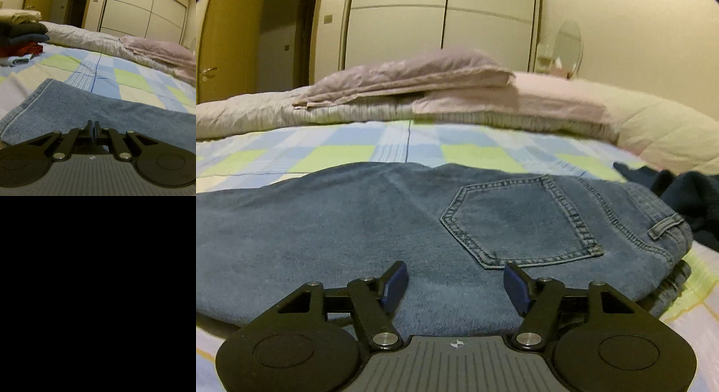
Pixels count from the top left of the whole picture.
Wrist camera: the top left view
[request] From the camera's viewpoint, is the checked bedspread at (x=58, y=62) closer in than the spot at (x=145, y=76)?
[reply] Yep.
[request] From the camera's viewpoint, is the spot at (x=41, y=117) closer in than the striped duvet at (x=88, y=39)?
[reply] Yep.
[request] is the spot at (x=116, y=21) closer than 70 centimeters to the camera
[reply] Nope.
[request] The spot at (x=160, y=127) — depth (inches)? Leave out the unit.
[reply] 7.7
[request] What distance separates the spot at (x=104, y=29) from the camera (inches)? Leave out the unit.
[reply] 68.3
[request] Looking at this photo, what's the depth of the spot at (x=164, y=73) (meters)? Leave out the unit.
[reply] 0.694
